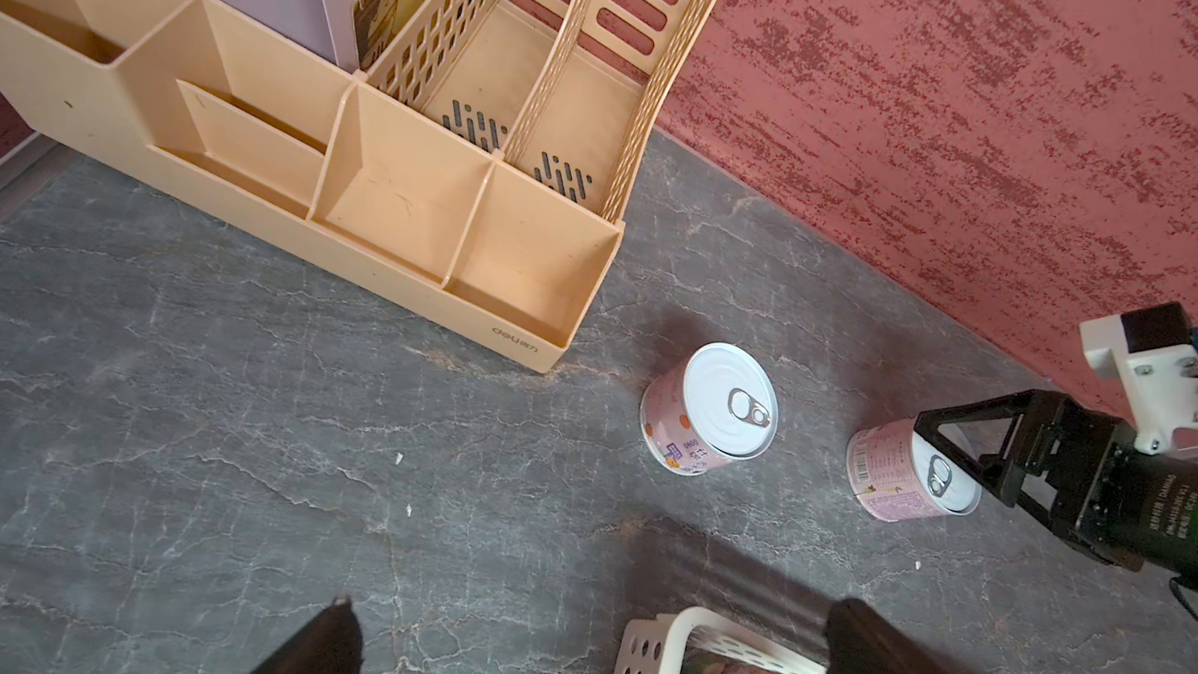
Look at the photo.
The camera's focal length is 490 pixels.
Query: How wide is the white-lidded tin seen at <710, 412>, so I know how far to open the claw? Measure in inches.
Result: 3.7 inches.
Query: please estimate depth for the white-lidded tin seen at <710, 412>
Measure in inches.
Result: 12.4 inches.
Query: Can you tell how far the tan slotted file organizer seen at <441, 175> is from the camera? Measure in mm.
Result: 291 millimeters.
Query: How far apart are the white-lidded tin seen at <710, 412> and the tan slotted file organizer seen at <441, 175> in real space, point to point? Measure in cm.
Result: 21.6 centimeters.
